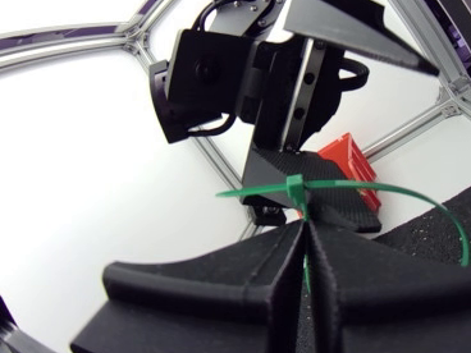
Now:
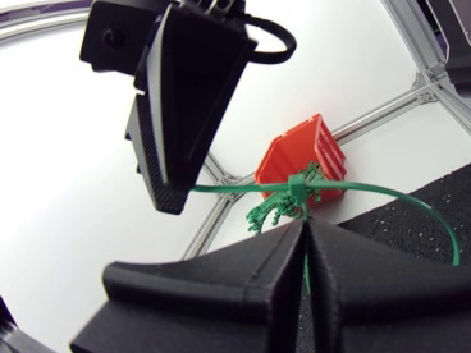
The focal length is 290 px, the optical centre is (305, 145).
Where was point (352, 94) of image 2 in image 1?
[378, 112]
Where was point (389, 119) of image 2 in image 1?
[416, 135]
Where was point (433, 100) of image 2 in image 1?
[457, 113]
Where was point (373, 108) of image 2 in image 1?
[399, 124]
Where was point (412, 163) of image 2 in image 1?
[444, 173]
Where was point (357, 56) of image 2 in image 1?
[381, 75]
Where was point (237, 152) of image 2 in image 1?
hidden
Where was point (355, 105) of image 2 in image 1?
[381, 123]
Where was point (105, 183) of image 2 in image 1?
[135, 206]
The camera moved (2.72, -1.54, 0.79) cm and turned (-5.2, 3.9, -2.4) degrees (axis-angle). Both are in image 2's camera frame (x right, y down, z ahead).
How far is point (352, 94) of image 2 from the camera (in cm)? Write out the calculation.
In image 1: (378, 112)
Lens distortion: small
Corrected for the turn = (378, 112) rotated by (5.2, -3.9, 2.4) degrees = (360, 88)
Shift in x = 360 − 352 = 8 px, too small to triangulate
Depth by eye ≈ 78.4 cm
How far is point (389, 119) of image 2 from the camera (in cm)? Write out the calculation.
In image 1: (416, 135)
Lens distortion: too large to triangulate
Depth by eye ≈ 75.7 cm
